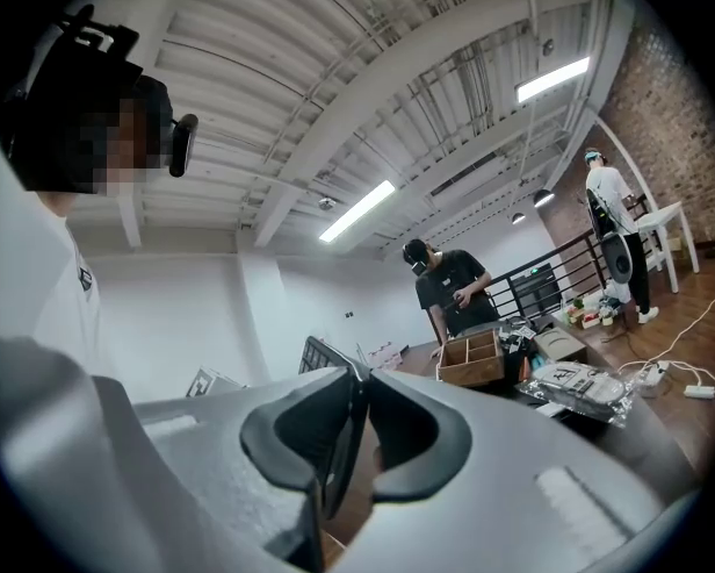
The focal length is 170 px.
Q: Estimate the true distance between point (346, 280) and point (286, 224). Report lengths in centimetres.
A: roughly 160.9 centimetres
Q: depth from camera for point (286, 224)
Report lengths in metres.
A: The depth is 2.603 metres.
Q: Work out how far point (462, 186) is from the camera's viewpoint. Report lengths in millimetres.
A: Depth: 2599 millimetres.
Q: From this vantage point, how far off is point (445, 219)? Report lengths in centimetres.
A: 388.2 centimetres, roughly.
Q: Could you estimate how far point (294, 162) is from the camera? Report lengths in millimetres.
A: The camera is 1477 millimetres from point (294, 162).
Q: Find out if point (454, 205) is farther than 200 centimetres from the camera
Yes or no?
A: Yes.
